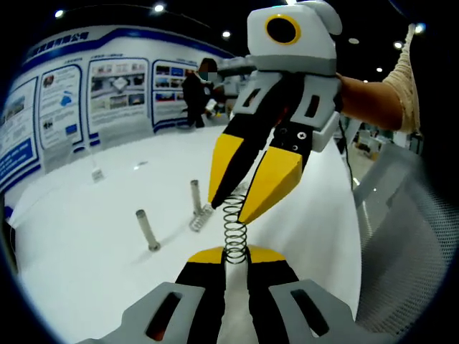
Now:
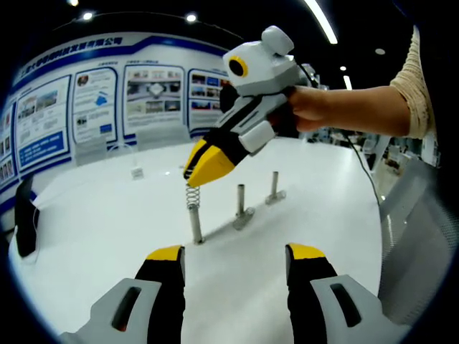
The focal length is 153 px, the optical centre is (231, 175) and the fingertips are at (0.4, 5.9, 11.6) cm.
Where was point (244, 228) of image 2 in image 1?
[203, 229]
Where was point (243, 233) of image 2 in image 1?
[202, 235]
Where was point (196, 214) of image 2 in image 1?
[145, 219]
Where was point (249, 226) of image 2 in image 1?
[208, 226]
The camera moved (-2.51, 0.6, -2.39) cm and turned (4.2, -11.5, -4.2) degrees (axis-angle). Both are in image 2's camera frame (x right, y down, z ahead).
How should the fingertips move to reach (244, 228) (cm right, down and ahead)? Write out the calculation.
In image 1: (203, 229)
Lens distortion: too large to triangulate
Depth ≈ 22.5 cm
Right of the camera ≈ 2.0 cm
Down from the camera ≈ 8.2 cm
From the fingertips = (right, down, depth) - fingertips = (2.0, 8.2, 22.5) - (0.4, 5.9, 11.6) = (1.6, 2.3, 10.9) cm
Is that point where the fingertips would close? no
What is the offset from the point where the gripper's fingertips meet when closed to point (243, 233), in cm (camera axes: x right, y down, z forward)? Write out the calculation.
In image 1: (202, 235)
Lens distortion: too large to triangulate
Depth ≈ 21.5 cm
Right of the camera ≈ 1.7 cm
Down from the camera ≈ 8.7 cm
From the fingertips = (right, down, depth) - fingertips = (1.7, 8.7, 21.5) - (0.4, 5.9, 11.6) = (1.3, 2.8, 9.9) cm
Is that point where the fingertips would close? no
